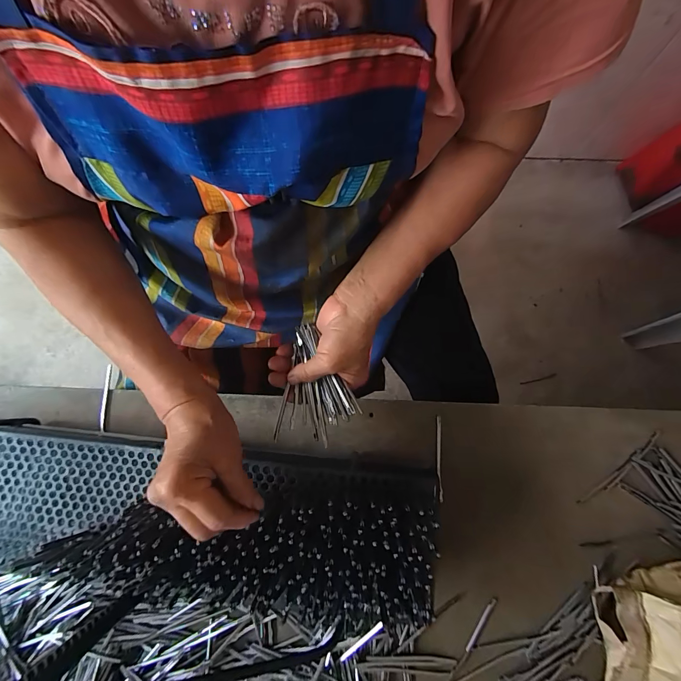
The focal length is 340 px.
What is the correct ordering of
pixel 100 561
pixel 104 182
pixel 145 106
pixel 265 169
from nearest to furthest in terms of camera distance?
1. pixel 145 106
2. pixel 265 169
3. pixel 104 182
4. pixel 100 561

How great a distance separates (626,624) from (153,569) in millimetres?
487

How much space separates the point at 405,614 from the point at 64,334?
1154mm

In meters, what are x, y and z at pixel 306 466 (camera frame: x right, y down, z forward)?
(-0.038, 0.139, 0.374)

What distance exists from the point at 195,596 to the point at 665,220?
1.23m

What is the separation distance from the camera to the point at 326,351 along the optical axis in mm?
330

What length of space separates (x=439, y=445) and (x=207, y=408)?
0.974 feet

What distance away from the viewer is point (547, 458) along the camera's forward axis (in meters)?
0.45

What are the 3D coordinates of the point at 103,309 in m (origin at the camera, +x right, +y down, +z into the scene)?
(-0.204, -0.027, 0.293)

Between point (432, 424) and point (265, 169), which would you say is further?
point (432, 424)

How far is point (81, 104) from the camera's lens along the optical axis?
0.18 m

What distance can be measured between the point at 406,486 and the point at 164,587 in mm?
251

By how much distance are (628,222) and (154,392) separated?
1221 millimetres

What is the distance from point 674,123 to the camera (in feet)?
2.56

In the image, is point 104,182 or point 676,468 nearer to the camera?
point 104,182

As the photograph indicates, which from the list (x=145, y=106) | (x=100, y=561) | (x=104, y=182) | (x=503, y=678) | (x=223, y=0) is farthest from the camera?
(x=503, y=678)

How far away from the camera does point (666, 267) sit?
0.83 metres

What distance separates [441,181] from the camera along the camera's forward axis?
316mm

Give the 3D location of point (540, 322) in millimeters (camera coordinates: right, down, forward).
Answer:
(578, -53, 980)

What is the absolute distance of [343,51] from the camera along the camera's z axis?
16.5 centimetres

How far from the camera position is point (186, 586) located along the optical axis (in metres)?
0.32

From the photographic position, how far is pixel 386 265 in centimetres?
32.8

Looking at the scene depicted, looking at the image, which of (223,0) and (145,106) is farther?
(145,106)
